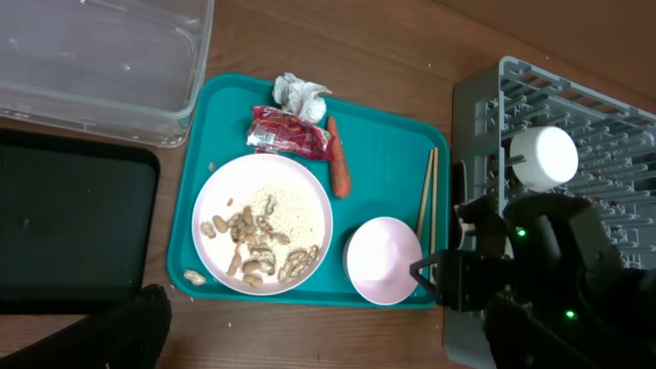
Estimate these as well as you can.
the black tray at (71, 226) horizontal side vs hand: left
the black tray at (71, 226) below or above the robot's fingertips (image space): above
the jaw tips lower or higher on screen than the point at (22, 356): higher
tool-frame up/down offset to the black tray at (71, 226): down by 139 mm
